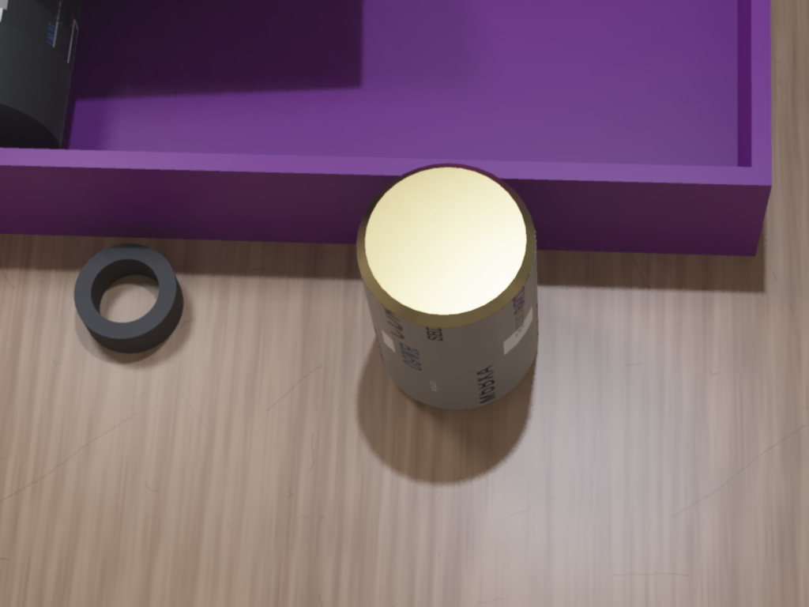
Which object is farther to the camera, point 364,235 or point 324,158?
point 324,158

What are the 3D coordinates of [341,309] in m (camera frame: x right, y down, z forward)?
(-0.029, 0.003, 0.894)

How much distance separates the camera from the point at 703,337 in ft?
2.87

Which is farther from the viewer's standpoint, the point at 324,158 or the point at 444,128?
the point at 444,128

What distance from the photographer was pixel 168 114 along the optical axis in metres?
0.94

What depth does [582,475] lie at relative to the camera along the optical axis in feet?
2.80

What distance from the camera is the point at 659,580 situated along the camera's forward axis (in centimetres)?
83.4

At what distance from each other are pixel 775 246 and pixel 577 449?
13.6cm

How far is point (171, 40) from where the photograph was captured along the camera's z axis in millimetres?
954

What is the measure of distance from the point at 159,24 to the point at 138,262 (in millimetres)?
136

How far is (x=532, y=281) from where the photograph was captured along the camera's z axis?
0.79 metres

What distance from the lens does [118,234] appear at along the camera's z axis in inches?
35.99

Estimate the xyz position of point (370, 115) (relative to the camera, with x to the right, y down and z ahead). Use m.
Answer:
(-0.016, -0.091, 0.929)

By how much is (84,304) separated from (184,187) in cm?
7.5

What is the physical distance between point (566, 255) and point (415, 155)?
0.290ft

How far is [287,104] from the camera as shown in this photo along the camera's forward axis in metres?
0.94

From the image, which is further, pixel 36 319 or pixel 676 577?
pixel 36 319
